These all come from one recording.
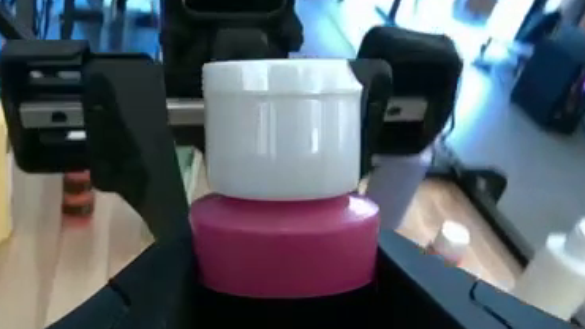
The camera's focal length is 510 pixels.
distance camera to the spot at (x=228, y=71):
8 cm
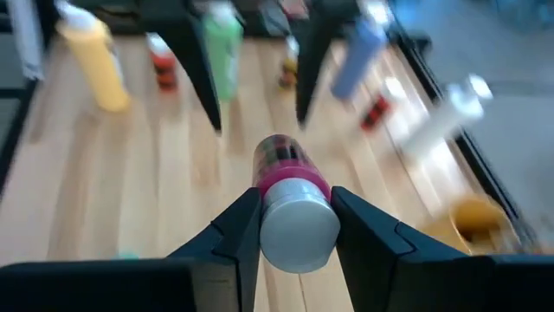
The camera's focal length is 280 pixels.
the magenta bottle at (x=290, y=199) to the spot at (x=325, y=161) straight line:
38 cm
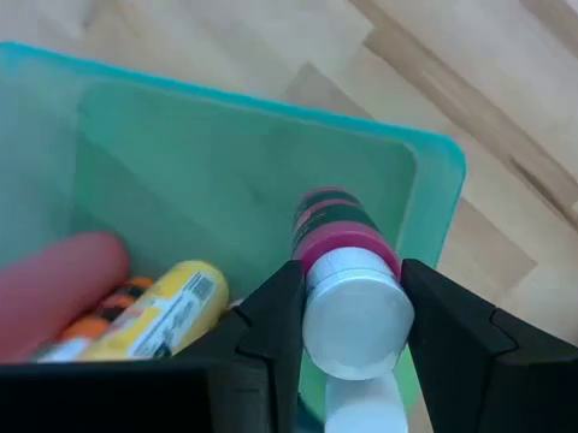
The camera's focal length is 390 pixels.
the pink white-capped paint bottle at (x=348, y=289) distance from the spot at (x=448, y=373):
3 cm
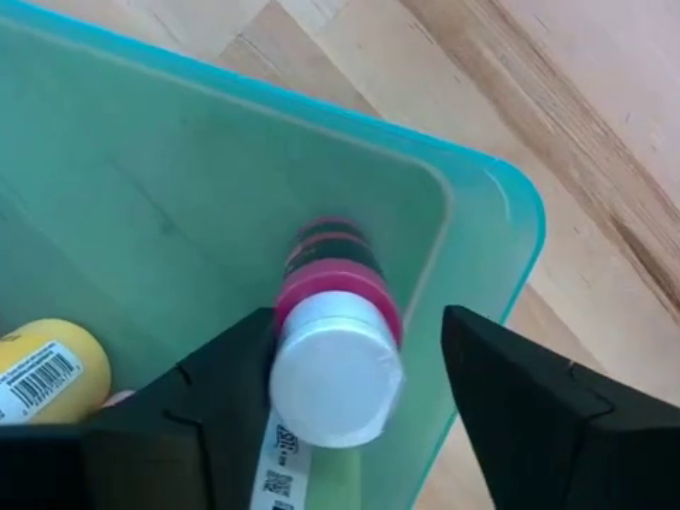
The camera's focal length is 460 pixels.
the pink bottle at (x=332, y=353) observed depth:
9 cm
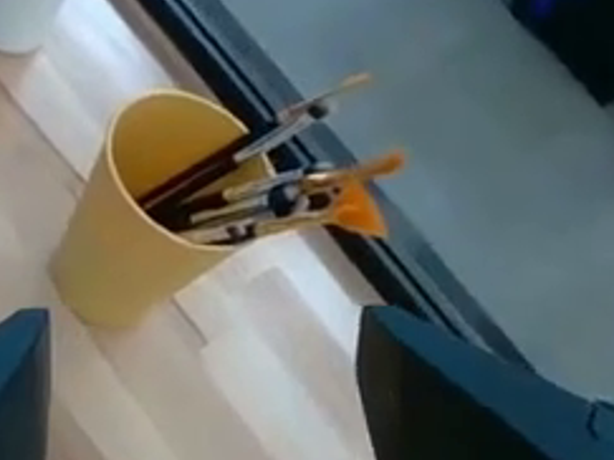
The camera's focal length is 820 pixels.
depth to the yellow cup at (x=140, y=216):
32 cm
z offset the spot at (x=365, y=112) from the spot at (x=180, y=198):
170 cm
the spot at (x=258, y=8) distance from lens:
207 cm
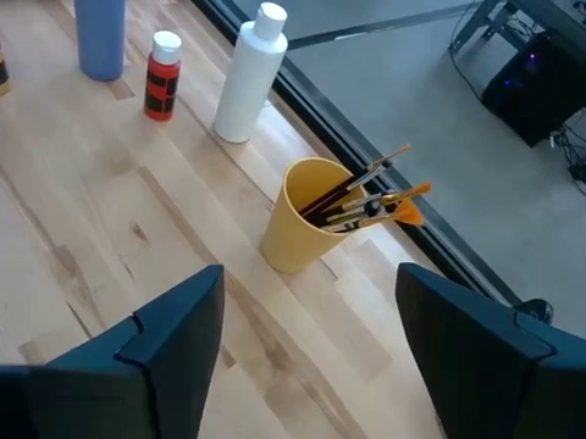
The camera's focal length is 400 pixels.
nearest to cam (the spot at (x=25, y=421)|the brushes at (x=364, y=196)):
the spot at (x=25, y=421)
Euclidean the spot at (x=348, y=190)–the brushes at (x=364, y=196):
3 cm
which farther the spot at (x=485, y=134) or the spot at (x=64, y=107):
the spot at (x=485, y=134)
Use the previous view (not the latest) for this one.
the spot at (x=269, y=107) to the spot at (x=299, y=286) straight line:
12 cm
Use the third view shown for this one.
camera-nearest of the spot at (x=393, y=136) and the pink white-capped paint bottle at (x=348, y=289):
the pink white-capped paint bottle at (x=348, y=289)
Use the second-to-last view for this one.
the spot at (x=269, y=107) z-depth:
54 cm
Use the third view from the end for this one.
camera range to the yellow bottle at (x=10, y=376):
16 cm
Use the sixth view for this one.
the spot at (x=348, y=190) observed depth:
37 cm
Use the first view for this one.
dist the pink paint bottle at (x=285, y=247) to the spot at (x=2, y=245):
47 cm
